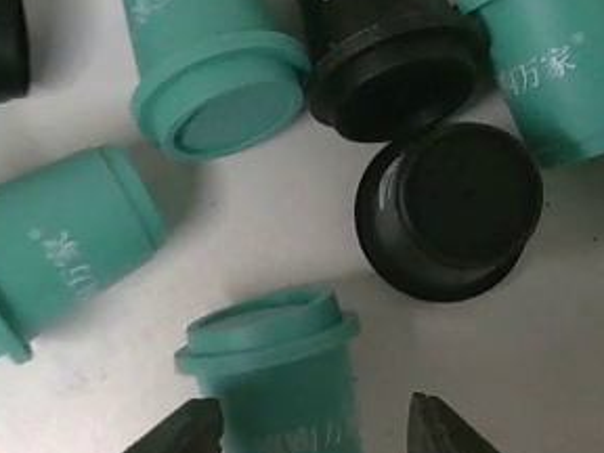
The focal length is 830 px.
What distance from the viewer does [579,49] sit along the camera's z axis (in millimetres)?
158

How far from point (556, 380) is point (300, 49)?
0.288 ft

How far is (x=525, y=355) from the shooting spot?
0.18 m

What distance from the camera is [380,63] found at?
0.501 ft

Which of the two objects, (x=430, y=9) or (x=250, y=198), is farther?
(x=250, y=198)

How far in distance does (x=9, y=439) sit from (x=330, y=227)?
83 millimetres

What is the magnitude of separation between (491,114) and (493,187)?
0.156ft

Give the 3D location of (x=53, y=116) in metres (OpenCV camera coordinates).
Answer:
(-0.054, -0.024, 0.185)

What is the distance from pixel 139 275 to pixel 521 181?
3.31 inches

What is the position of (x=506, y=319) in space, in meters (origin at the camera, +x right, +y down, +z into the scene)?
(0.044, 0.020, 0.177)

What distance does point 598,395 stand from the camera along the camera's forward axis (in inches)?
6.87

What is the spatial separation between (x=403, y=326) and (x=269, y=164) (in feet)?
0.15

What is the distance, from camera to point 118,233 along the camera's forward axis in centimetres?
15.7

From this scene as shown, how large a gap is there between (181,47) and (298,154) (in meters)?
0.04

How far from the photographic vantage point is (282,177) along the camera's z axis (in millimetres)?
182

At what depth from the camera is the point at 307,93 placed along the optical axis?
6.40 inches

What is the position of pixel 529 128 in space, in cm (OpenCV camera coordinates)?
(4.6, -1.9, 16.8)

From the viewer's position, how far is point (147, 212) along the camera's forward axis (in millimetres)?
161

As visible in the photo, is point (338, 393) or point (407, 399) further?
point (407, 399)

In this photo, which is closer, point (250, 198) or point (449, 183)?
point (449, 183)

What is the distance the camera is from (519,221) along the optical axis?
14.0cm
